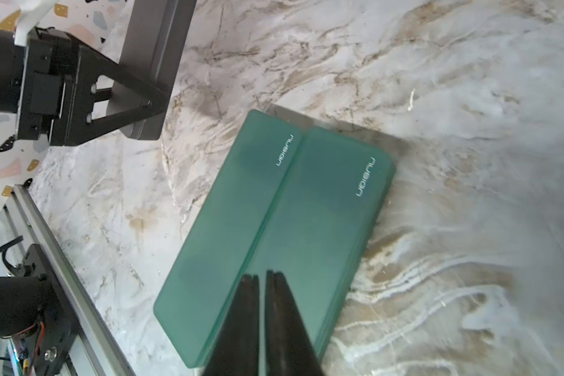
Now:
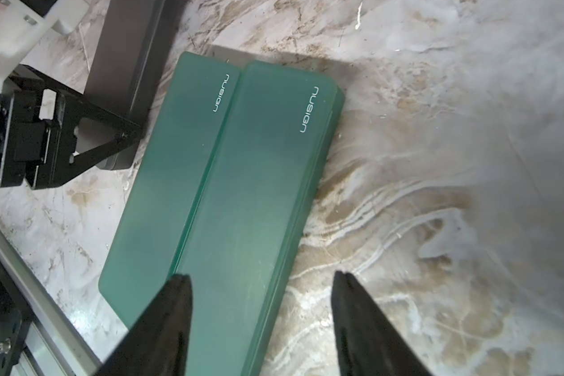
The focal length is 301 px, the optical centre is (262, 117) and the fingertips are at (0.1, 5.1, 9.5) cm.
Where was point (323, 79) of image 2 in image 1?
[378, 151]
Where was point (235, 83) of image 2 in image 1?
[298, 143]
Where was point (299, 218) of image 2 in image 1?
[350, 273]
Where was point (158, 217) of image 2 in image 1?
[217, 253]
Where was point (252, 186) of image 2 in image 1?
[308, 237]
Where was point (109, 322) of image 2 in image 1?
[153, 346]
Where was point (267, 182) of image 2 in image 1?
[323, 235]
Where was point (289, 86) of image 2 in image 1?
[347, 152]
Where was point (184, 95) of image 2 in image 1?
[249, 146]
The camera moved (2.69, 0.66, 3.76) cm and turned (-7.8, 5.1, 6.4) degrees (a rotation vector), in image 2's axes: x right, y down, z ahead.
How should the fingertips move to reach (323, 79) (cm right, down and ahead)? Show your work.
Same point in image 1: (378, 151)
Lens distortion: small
Without the rotation = (378, 151) rotated by (7.8, -5.1, -6.4) degrees = (349, 98)
Disparity in x = 349 - 323 = 26 px
Pixels from centre = 349 - 262 = 87 px
Depth = (focal length * move right - pixels from centre * move ahead) / disparity = (301 * 2.69 - 87 * 3.76) / 26 = (809.69 - 327.12) / 26 = 482.57 / 26 = 18.6 cm
Right of the camera ≈ 3.7 cm
Down from the camera ≈ -2.2 cm
From the fingertips = (right, down, depth) - fingertips = (3.7, -2.2, 18.6) - (0.1, 5.1, 9.5) = (3.6, -7.3, 9.1) cm
Between the fingers? no
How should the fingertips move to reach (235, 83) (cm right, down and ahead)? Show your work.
Same point in image 1: (298, 143)
Lens distortion: small
Without the rotation = (298, 143) rotated by (7.8, -5.1, -6.4) degrees = (271, 99)
Disparity in x = 271 - 235 = 36 px
Pixels from centre = 271 - 262 = 9 px
Depth = (focal length * move right - pixels from centre * move ahead) / disparity = (301 * 2.69 - 9 * 3.76) / 36 = (809.69 - 33.84) / 36 = 775.85 / 36 = 21.6 cm
Right of the camera ≈ -2.0 cm
Down from the camera ≈ -2.3 cm
From the fingertips = (right, down, depth) - fingertips = (-2.0, -2.3, 21.6) - (0.1, 5.1, 9.5) = (-2.1, -7.4, 12.1) cm
Between the fingers? no
